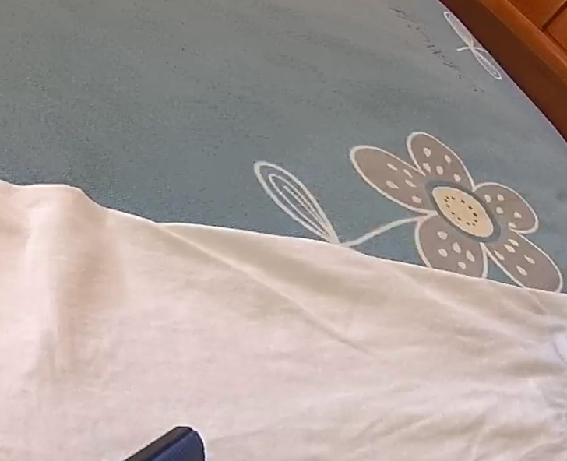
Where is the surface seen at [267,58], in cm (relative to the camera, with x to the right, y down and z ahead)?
(-1.3, -11.1, 36.3)

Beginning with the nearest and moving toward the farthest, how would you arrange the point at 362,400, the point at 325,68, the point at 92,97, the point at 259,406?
the point at 259,406, the point at 362,400, the point at 92,97, the point at 325,68

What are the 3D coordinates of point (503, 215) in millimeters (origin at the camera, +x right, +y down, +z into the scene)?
(152, -12, 384)

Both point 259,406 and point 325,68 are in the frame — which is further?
point 325,68

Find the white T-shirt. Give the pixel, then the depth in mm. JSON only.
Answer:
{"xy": [128, 363], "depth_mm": 174}

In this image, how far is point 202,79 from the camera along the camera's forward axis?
1.021 feet

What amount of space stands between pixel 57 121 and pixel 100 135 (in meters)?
0.02

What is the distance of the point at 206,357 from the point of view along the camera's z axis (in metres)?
0.19

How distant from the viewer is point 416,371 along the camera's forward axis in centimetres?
23.3

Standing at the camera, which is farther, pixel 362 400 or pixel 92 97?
pixel 92 97

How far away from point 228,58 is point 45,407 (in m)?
0.24

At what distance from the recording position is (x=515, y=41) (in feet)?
2.04

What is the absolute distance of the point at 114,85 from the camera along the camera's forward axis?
270 mm

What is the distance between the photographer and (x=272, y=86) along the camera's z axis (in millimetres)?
346

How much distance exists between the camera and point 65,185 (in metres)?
0.20

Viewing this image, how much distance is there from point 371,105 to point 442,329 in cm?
18.9

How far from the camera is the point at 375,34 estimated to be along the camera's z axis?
495mm

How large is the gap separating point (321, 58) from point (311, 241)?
0.20 m
